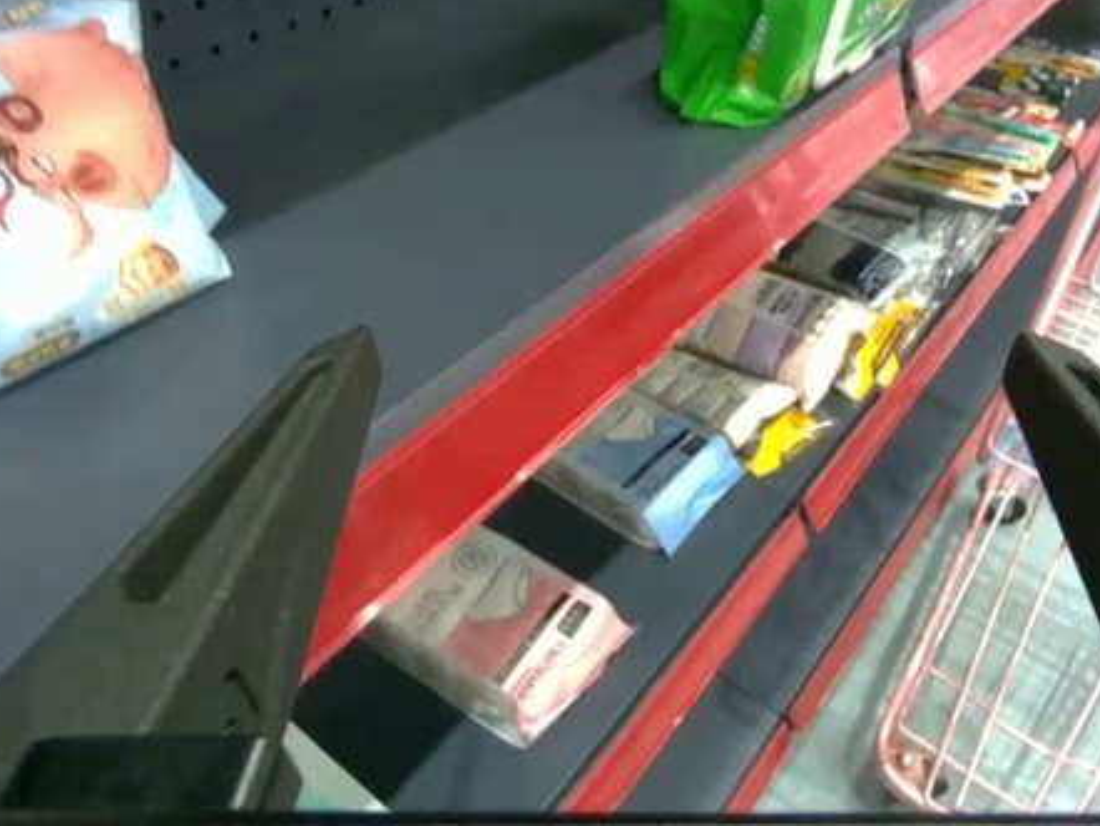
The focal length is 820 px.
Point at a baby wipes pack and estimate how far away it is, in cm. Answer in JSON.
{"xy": [645, 468], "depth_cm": 75.1}
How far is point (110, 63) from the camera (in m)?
0.257
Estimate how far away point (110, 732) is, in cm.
6.6
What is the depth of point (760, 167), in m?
0.388
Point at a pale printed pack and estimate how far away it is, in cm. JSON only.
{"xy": [496, 630], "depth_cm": 64.1}
